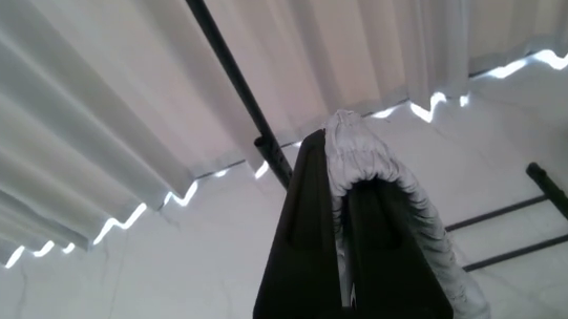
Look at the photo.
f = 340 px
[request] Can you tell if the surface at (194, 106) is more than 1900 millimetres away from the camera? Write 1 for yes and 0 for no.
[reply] 0
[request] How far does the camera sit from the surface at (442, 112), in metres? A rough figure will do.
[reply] 1.48 metres
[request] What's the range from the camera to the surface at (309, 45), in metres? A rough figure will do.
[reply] 1.25 metres
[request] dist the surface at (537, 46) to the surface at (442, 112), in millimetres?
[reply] 505 millimetres
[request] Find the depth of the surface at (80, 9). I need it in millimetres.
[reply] 1112 millimetres
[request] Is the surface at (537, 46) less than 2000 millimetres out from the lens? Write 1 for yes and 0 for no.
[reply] 1
